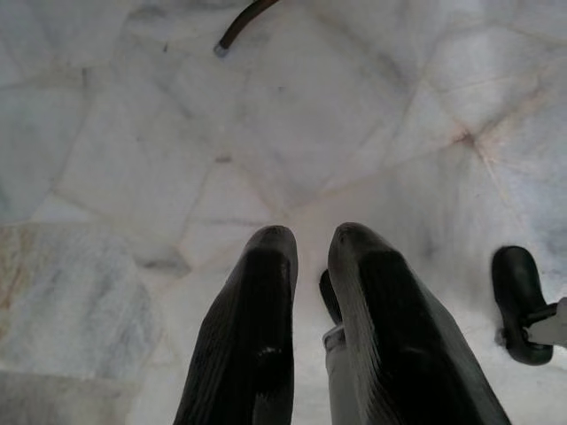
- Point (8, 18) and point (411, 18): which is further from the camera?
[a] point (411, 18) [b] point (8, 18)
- b
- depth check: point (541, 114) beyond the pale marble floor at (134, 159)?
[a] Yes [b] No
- b
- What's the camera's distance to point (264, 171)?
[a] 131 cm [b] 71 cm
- b
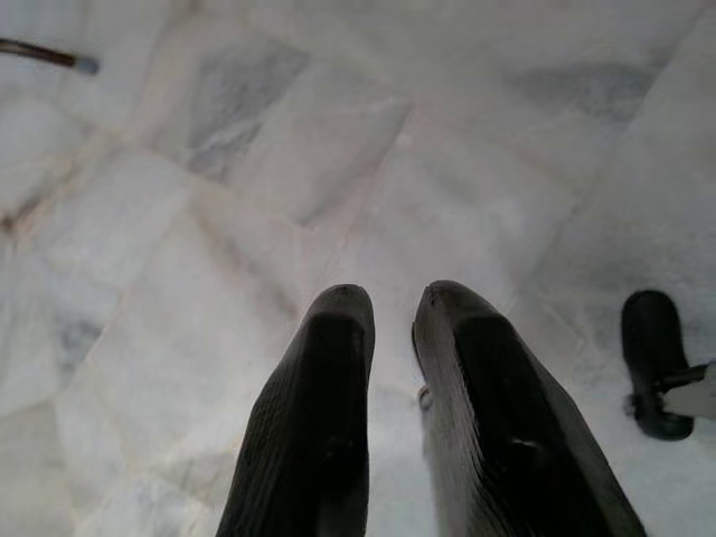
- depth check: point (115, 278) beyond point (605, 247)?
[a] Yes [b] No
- a
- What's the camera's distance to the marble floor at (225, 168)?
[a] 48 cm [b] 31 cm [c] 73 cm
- c
